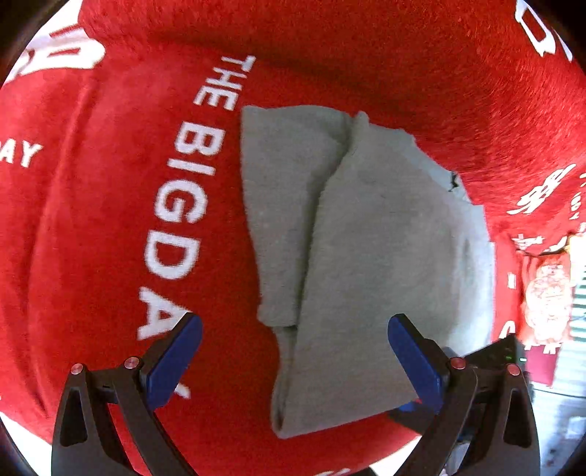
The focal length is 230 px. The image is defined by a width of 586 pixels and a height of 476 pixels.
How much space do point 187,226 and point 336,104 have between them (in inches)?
7.75

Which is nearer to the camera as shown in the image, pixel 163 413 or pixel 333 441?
pixel 163 413

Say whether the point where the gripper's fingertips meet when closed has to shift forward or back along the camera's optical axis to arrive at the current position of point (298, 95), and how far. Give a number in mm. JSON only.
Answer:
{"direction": "forward", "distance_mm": 59}

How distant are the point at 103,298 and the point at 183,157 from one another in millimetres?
118

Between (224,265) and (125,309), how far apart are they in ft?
0.27

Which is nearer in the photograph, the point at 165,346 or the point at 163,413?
the point at 165,346

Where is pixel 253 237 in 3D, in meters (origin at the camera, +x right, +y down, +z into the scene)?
(-0.028, -0.008, 0.158)

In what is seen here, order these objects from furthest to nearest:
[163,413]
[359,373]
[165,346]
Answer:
[359,373] → [163,413] → [165,346]

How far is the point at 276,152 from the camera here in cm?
17.0

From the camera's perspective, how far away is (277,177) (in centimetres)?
16.8

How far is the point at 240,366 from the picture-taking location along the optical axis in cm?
14.5

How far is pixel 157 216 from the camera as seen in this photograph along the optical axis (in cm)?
13.4

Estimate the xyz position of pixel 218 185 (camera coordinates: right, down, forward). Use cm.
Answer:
(-5.5, -4.6, 15.5)

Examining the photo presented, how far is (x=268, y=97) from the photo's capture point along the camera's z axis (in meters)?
0.18

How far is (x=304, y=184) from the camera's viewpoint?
0.17 metres

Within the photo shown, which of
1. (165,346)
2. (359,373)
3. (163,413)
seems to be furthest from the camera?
(359,373)

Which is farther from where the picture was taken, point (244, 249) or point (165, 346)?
point (244, 249)

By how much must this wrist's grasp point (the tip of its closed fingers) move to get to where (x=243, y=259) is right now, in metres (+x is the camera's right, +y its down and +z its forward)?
(-0.036, -0.027, 0.028)

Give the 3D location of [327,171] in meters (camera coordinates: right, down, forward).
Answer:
(0.028, -0.064, 0.178)

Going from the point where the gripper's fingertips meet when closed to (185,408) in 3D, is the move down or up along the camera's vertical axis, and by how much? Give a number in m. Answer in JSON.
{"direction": "down", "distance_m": 0.083}

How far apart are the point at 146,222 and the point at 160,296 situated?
0.05 metres

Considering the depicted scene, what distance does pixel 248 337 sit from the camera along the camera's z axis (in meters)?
0.15

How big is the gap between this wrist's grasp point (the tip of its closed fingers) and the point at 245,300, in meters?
0.04

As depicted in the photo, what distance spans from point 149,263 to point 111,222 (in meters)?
0.04

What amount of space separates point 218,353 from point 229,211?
102 millimetres

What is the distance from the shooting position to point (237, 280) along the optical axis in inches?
6.09

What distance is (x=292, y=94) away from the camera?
0.615 feet
